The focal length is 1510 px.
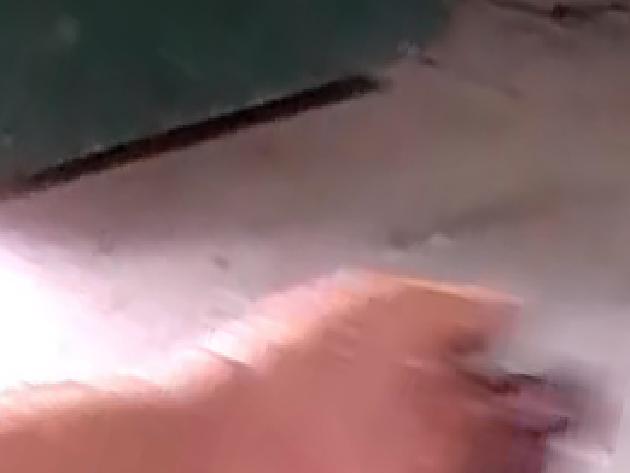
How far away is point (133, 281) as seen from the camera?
183.3cm

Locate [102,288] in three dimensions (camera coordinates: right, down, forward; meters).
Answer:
(-0.250, 0.061, 1.828)

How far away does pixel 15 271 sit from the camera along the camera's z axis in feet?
6.13

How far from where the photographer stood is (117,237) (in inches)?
72.59

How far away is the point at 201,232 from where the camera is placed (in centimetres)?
181.2

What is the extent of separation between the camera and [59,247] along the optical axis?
1830 millimetres

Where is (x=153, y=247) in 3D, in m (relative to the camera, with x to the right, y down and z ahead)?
(-0.191, 0.013, 1.832)

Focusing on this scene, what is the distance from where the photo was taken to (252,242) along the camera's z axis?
5.925ft

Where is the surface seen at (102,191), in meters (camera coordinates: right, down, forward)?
(-0.253, -0.054, 1.852)

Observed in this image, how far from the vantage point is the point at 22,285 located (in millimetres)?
1863

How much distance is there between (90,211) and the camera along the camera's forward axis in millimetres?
1833

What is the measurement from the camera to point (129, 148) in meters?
1.65
